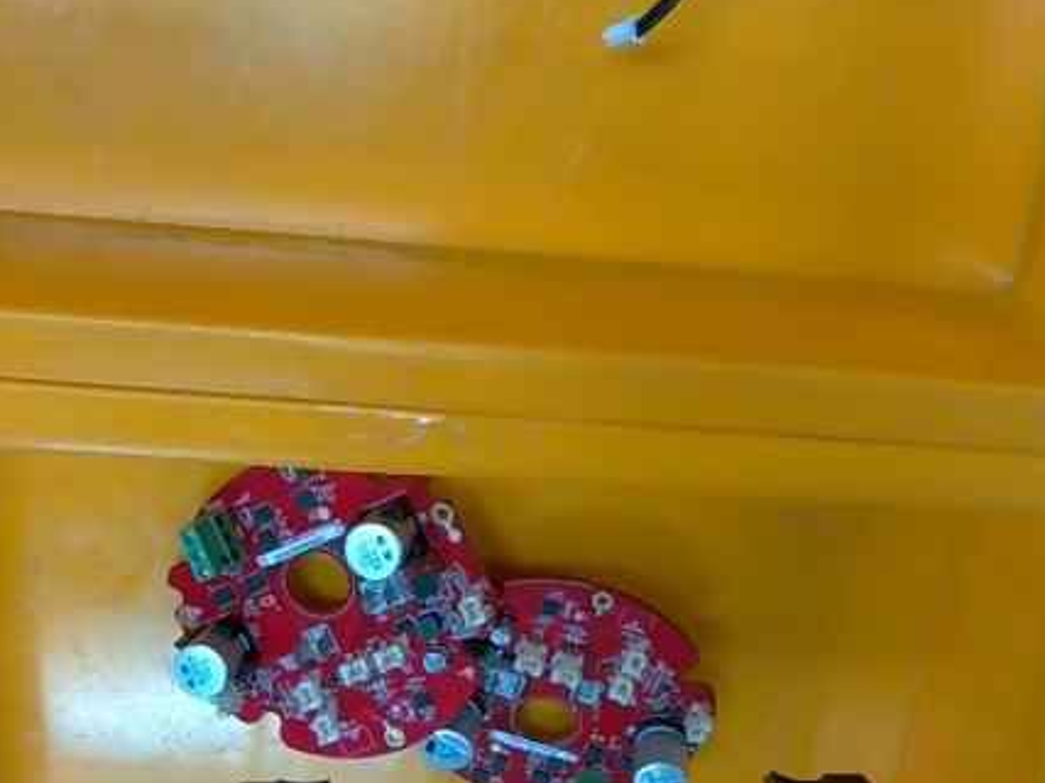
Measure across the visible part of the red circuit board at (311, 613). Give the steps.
True span ≈ 9.1 cm
Opposite edges: (182, 604), (490, 626)
Span in the image = sqrt((490 - 182)^2 + (626 - 604)^2) = 309 px
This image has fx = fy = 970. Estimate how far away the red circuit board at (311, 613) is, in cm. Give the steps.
Depth = focal length * true span / span in the image = 970 * 9.1 / 309 = 28.6 cm
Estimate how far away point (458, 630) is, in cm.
26.3
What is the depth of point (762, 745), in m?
0.30
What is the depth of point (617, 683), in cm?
27.8
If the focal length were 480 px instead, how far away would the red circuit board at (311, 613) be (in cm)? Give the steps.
Depth = focal length * true span / span in the image = 480 * 9.1 / 309 = 14.1 cm
